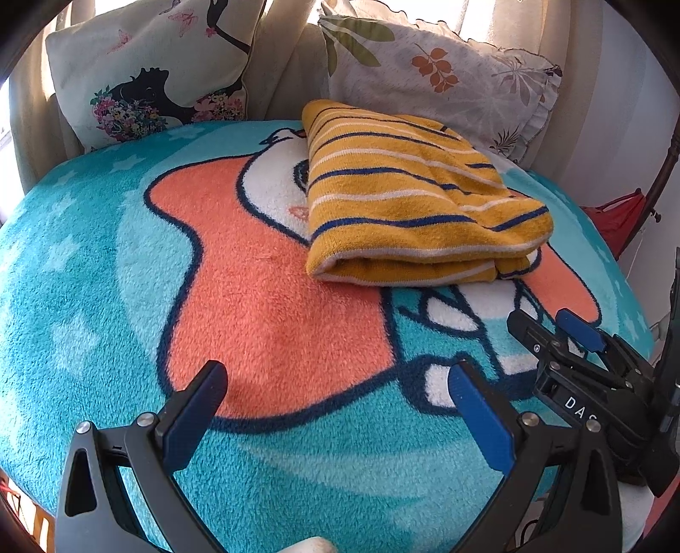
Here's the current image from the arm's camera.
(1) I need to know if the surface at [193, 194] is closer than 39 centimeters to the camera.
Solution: yes
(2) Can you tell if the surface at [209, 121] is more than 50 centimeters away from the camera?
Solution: no
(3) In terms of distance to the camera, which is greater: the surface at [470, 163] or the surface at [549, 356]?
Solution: the surface at [470, 163]
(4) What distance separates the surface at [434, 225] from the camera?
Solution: 15.5 centimeters
